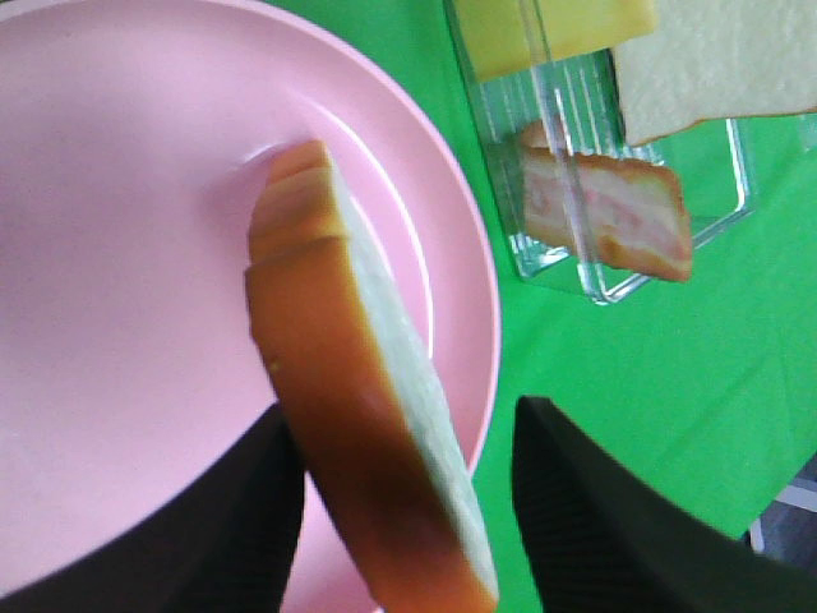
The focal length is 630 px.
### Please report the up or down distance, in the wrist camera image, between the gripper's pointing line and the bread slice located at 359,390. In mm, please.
Up 23 mm

